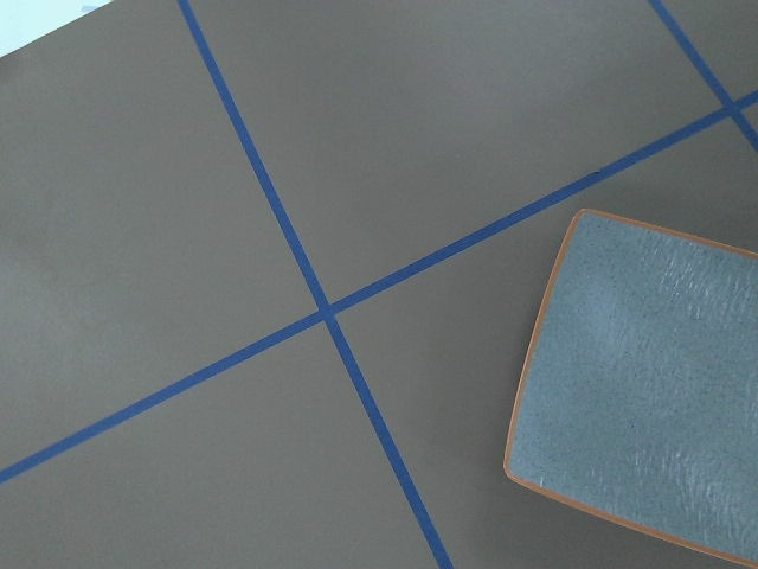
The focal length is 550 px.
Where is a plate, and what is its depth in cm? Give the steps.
Pixel: (641, 378)
Edge pixels: (624, 525), (700, 239)
Span in pixels = √((700 - 624)² + (525 - 239)²) = 296 px
Real span ≈ 20.9 cm
Depth = focal length × real span / span in pixels = 550 × 20.9 / 296 = 38.8 cm
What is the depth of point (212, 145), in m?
0.528
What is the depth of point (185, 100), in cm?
54.1
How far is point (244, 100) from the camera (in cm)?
53.5
